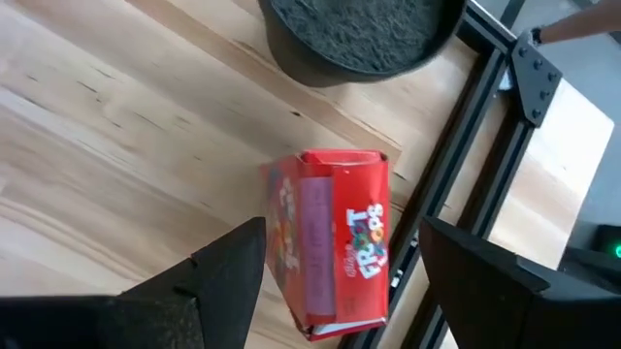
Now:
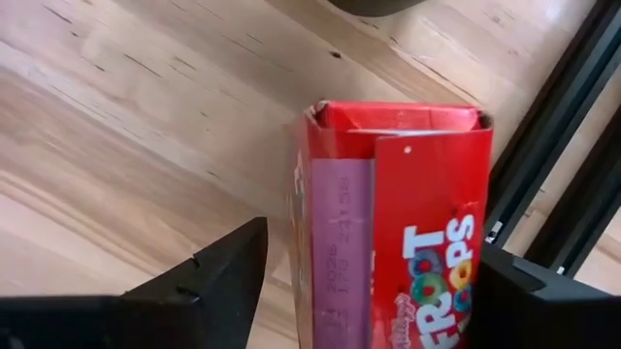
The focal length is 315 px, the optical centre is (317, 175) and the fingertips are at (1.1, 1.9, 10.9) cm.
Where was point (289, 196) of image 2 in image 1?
[272, 211]
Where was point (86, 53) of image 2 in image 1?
[107, 114]
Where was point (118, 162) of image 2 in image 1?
[128, 197]
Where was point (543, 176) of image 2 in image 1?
[446, 196]
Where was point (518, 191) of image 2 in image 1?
[430, 207]
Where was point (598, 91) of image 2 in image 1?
[473, 136]
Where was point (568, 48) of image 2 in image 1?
[453, 109]
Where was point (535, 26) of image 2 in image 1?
[432, 95]
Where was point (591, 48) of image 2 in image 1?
[466, 108]
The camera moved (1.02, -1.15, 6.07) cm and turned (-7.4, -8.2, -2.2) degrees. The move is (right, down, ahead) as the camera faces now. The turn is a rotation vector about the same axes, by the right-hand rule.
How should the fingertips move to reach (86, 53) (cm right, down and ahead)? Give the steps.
Same point in image 1: (107, 114)
Lens distortion: small
Without the rotation = (107, 114) rotated by (7.4, 8.2, 2.2) degrees = (164, 70)
Disparity in x = 164 − 86 = 78 px
Pixels from centre = 164 − 317 = -153 px
Depth = (focal length × move right − pixels from centre × move ahead) / disparity = (315 × 1.02 − (-153) × 6.07) / 78 = (321.3 − (-928.71)) / 78 = 1250.01 / 78 = 16.0 cm
Right of the camera ≈ -11.9 cm
Down from the camera ≈ -6.3 cm
From the fingertips = (right, down, depth) − fingertips = (-11.9, -6.3, 16.0) − (1.1, 1.9, 10.9) = (-13.0, -8.2, 5.1) cm
If I closed now, would that point be between the fingertips? no
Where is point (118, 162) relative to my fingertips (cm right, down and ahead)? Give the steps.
Same point in image 1: (128, 197)
Lens distortion: small
Without the rotation = (128, 197) rotated by (7.4, 8.2, 2.2) degrees = (185, 150)
Disparity in x = 185 − 118 = 67 px
Pixels from centre = 185 − 317 = -132 px
Depth = (focal length × move right − pixels from centre × move ahead) / disparity = (315 × 1.02 − (-132) × 6.07) / 67 = (321.3 − (-801.24)) / 67 = 1122.54 / 67 = 16.8 cm
Right of the camera = (x − centre x) × depth / focal length = (118 − 317) × 16.8 / 315 = -10.6 cm
Down from the camera = (y − centre y) × depth / focal length = (162 − 175) × 16.8 / 315 = -0.7 cm
From the fingertips = (right, down, depth) − fingertips = (-10.6, -0.7, 16.8) − (1.1, 1.9, 10.9) = (-11.7, -2.6, 5.9) cm
If I closed now, would that point be between the fingertips? no
